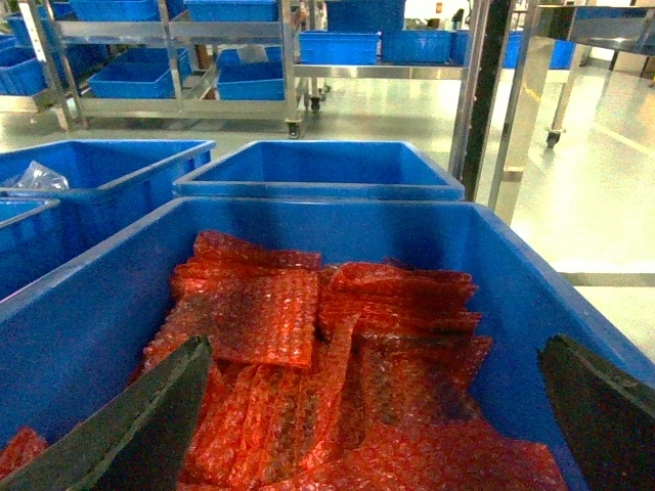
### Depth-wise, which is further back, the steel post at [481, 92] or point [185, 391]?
steel post at [481, 92]

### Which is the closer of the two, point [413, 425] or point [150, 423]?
point [150, 423]

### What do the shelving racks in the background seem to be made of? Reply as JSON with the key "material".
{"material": "metal"}

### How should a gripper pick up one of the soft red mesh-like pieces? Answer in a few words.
Pinch a loose fold gently

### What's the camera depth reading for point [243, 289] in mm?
390

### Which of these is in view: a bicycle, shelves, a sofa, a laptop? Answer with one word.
Shelves

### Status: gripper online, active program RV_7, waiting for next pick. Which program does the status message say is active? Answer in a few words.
Program RV_7

